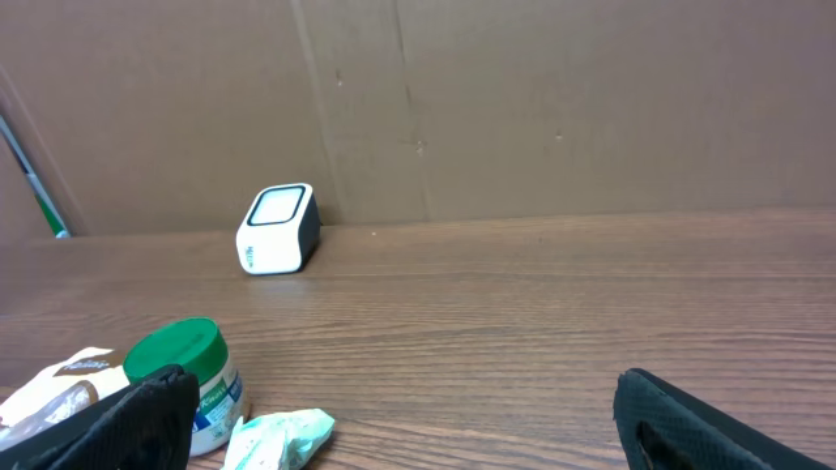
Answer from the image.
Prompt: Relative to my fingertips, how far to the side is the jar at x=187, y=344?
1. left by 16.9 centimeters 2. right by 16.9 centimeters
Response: 1.

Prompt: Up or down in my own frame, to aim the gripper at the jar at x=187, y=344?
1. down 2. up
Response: 1.

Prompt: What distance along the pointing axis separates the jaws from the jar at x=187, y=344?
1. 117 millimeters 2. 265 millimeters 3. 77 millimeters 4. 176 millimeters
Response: 4.

